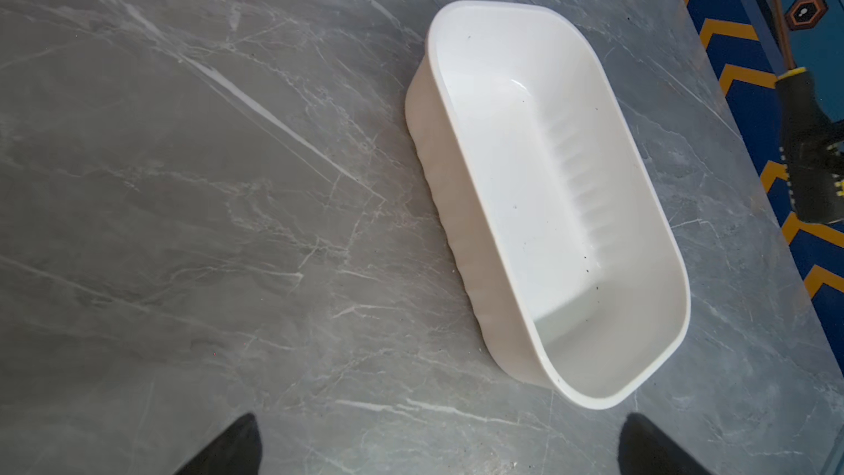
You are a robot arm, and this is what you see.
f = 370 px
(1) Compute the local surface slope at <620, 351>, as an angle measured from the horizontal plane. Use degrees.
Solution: 80
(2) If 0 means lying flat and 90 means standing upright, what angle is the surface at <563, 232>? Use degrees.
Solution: 1
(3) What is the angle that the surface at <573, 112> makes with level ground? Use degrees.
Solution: 76
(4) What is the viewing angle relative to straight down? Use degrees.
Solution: 30
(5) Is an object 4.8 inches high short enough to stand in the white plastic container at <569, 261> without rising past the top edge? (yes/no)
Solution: no
